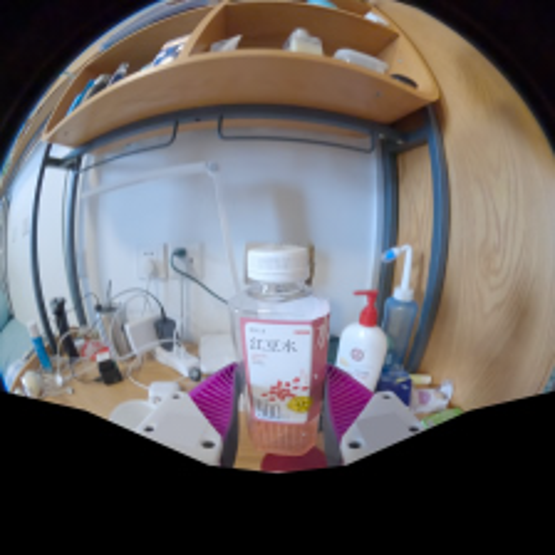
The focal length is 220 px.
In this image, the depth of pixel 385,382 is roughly 12.1 inches.
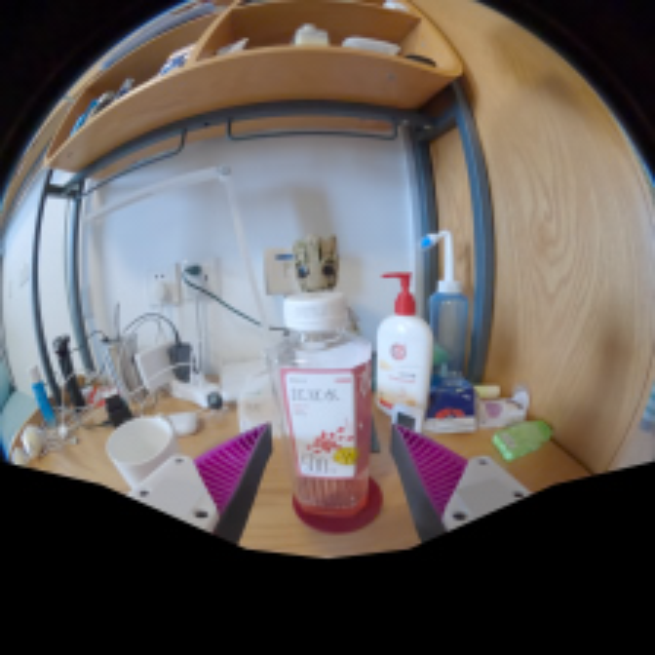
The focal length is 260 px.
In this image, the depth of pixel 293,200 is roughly 17.9 inches.
